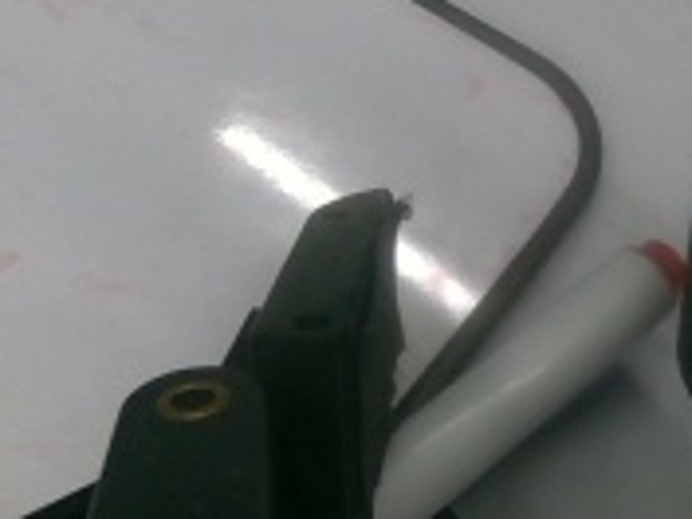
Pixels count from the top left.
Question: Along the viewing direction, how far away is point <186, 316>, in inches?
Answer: 5 in.

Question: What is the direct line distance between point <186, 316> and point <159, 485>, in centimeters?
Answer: 6 cm.

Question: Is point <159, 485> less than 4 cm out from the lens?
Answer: No.

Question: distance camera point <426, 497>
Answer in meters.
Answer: 0.10 m.

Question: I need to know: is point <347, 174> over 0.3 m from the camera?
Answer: No.

